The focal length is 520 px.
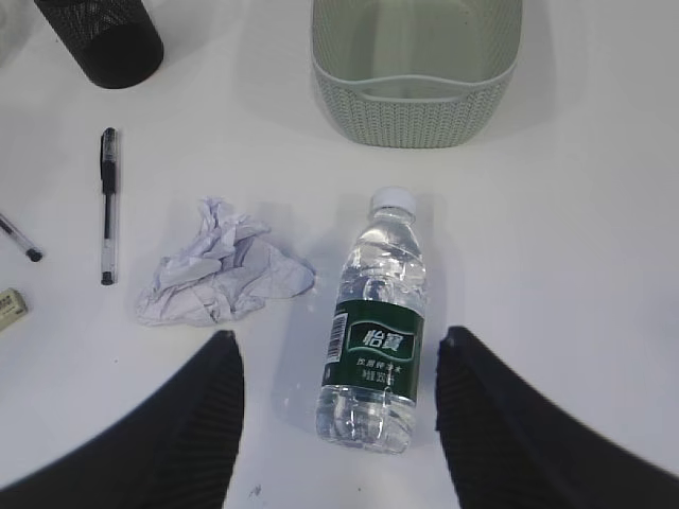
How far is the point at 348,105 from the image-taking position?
386 millimetres

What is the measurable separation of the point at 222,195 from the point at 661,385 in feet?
1.147

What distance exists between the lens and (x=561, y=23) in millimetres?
488

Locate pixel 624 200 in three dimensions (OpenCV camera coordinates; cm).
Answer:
(21.7, -2.6, 40.3)

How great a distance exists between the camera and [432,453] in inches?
13.31

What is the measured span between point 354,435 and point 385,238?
0.129m

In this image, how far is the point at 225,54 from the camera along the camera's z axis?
0.510 m

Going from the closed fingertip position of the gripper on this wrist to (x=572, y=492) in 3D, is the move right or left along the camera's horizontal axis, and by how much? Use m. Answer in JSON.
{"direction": "right", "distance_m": 0.028}

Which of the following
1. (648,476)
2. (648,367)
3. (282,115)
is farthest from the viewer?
(282,115)

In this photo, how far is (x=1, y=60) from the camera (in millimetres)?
533

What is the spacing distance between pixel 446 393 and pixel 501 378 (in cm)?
2.0

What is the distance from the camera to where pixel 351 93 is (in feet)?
1.210

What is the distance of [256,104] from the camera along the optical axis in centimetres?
47.9

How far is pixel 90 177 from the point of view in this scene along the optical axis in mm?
458

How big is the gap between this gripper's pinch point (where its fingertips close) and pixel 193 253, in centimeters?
24.6

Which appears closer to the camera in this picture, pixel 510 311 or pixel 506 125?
pixel 510 311

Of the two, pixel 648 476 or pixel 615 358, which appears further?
pixel 615 358

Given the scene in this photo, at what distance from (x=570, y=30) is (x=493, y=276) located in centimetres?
25.9

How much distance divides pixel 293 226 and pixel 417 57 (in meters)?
0.200

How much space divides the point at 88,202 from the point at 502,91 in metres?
0.346

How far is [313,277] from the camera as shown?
0.396 m

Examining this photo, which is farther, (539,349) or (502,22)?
(502,22)

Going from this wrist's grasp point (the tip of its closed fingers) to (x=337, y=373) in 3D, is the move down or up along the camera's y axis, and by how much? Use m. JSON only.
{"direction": "down", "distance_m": 0.058}

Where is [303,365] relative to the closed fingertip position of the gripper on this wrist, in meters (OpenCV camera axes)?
(-0.025, 0.067, 0.249)

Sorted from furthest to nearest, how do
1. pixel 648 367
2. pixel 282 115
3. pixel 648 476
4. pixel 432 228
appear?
pixel 282 115, pixel 432 228, pixel 648 367, pixel 648 476

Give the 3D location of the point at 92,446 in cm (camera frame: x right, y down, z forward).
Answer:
(-3.5, 3.0, 7.3)

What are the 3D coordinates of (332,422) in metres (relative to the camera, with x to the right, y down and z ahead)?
(-0.005, 0.110, 0.305)
